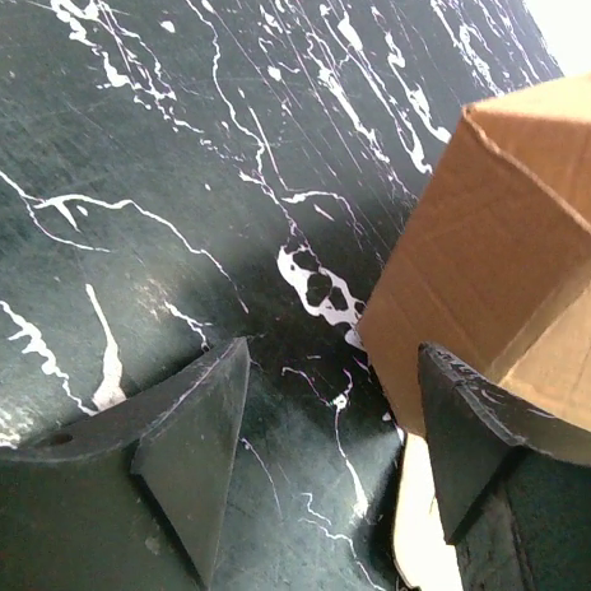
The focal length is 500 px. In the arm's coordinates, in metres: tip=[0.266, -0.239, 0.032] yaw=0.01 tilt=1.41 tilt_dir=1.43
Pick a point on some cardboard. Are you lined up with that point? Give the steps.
Cardboard: at (507, 271)
Going straight down, the gripper lands at: (277, 373)
Gap right in the image ≈ 0.018 m
Gap up in the image ≈ 0.014 m
Image right, in the arm's axes = (cos(yaw), sin(yaw)) = (cos(0.01), sin(0.01)) = (1.000, 0.010)
Image up, in the arm's axes = (-sin(yaw), cos(yaw)) = (-0.010, 1.000)
Move = gap right × image right + gap up × image up = 0.018 × (1.000, 0.010) + 0.014 × (-0.010, 1.000) = (0.018, 0.014) m
Target = tip + move = (0.266, -0.239) + (0.018, 0.014) = (0.284, -0.225) m
Length of the move = √(0.018² + 0.014²) = 0.023 m
Lined up (within 0.02 m)? 0.023 ≥ 0.02, so no
